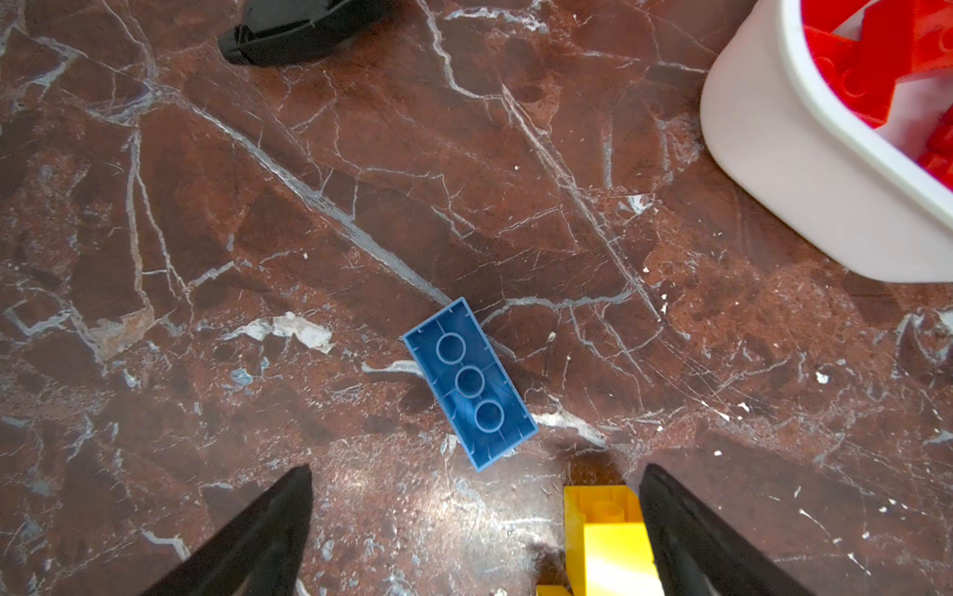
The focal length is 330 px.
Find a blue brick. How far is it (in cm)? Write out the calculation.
Location: (468, 379)
Endpoints: (431, 317), (508, 451)
Size in pixels = sqrt((508 - 431)^2 + (451 - 317)^2) = 155 px
True size: about 6.4 cm
Distance = focal length * true size / size in pixels = 330 * 6.4 / 155 = 13.6 cm
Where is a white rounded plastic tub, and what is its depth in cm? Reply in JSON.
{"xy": [835, 181], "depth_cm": 12.6}
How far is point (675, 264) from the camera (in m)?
0.172
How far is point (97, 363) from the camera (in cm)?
16.8
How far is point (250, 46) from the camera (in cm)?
15.9
